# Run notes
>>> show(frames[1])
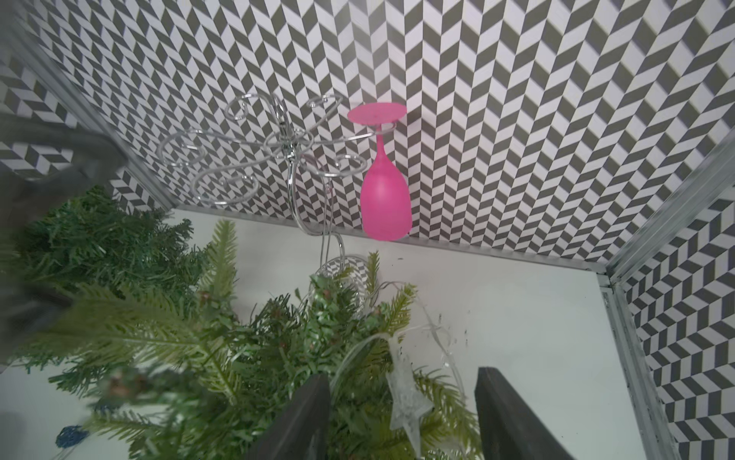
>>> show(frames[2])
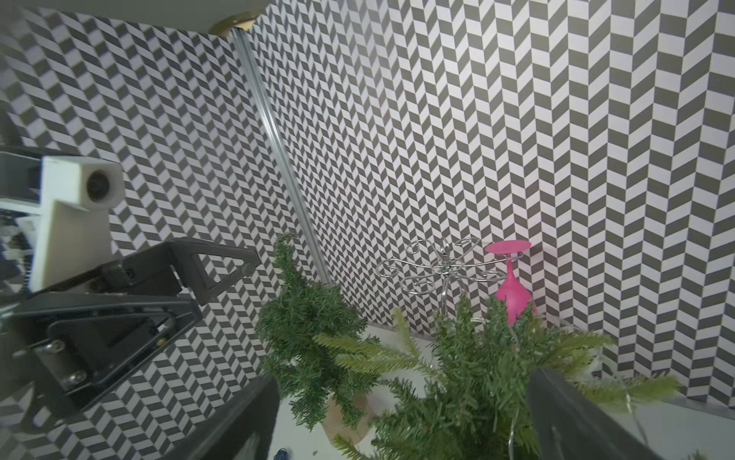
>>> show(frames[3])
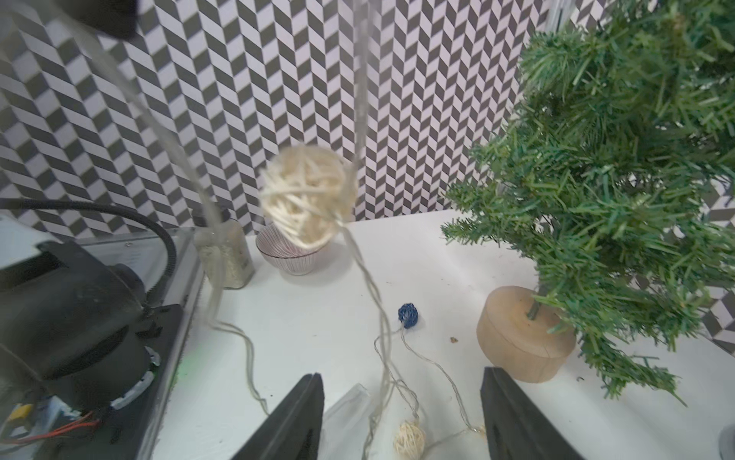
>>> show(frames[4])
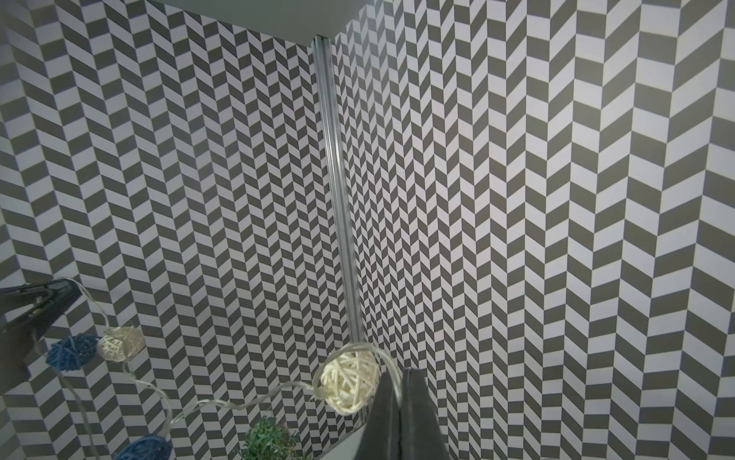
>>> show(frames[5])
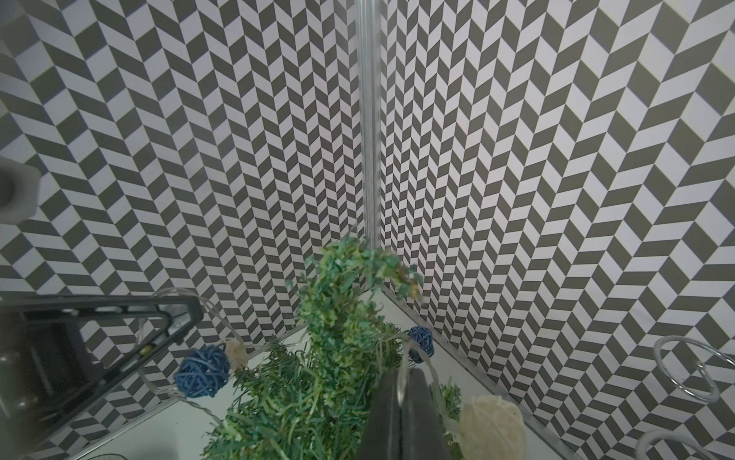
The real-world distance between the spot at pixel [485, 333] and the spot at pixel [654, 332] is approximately 24 cm.
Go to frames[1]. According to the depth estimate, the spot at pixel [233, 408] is 15 cm from the camera.
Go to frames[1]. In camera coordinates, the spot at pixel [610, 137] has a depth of 36 cm.
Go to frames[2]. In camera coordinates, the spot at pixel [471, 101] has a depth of 46 cm.
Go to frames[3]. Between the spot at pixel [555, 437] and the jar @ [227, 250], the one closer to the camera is the spot at pixel [555, 437].
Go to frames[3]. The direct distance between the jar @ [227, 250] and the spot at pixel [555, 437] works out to 38 cm.
